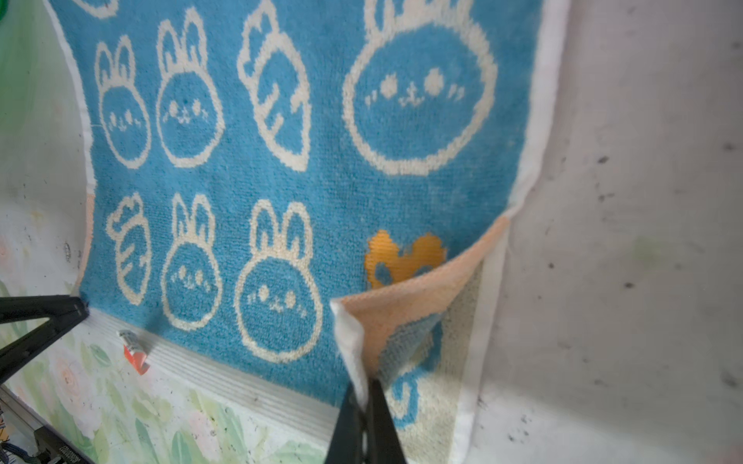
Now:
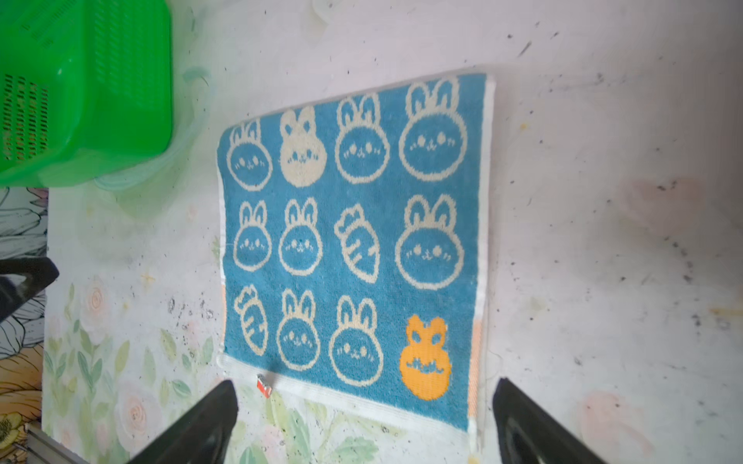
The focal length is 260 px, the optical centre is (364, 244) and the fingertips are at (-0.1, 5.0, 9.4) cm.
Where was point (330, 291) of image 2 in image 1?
[239, 193]
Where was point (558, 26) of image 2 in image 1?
out of view
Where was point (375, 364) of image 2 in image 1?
[309, 323]
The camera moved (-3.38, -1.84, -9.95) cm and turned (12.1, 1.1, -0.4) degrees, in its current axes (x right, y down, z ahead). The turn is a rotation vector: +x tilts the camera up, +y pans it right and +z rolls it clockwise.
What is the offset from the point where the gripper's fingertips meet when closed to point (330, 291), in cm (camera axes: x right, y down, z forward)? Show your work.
In image 1: (239, 193)
Lens distortion: small
Without the rotation = (239, 193) rotated by (-12.1, -1.1, 0.4) degrees = (235, 247)
Shift in x = 235 − 330 = -95 px
Pixels from centre = 235 − 364 = -129 px
Depth = (focal length × move right − pixels from centre × move ahead) / shift = (260 × (-3.38) − (-129) × (-9.95)) / (-95) = (-878.8 − 1283.55) / (-95) = -2162.35 / (-95) = 22.8 cm
Right of the camera ≈ -3.0 cm
Down from the camera ≈ 3.8 cm
Offset = (right, down, depth) − fingertips = (-3.0, 3.8, 22.8) − (-0.1, 5.0, 9.4) = (-2.9, -1.2, 13.4) cm
Would closing now pinch that exact spot? no
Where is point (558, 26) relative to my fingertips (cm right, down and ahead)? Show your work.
In image 1: out of view, so can't triangulate
Depth ≈ 17.2 cm
Right of the camera ≈ 12.8 cm
Down from the camera ≈ -13.6 cm
Offset = (right, down, depth) − fingertips = (12.8, -13.6, 17.2) − (-0.1, 5.0, 9.4) = (12.9, -18.6, 7.8) cm
Would closing now pinch that exact spot? no
